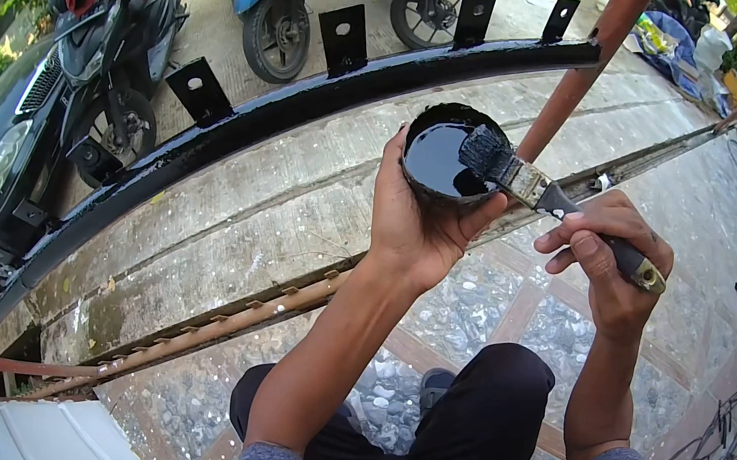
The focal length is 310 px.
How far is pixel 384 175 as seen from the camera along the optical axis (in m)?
0.231

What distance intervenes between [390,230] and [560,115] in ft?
1.198

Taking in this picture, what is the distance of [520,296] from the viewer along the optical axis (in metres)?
0.769

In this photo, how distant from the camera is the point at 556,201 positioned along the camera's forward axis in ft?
0.561

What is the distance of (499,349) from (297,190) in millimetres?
863

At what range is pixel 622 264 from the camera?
0.145 meters

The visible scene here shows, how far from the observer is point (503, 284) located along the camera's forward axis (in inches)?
31.50

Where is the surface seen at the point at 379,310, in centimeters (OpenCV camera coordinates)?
(0.8, 6.1, 22.8)

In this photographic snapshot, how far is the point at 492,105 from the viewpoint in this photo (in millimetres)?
1163

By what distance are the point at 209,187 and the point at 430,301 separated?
915 mm

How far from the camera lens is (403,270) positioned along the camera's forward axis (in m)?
0.221

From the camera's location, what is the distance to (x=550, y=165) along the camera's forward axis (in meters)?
1.006

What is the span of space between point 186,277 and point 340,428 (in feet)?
2.645

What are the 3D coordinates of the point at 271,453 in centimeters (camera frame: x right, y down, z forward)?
(-9.7, 20.3, 22.0)

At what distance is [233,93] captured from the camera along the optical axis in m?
1.324

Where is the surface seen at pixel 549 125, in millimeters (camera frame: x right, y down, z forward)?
(283, -172, 410)

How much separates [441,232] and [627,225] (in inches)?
5.87
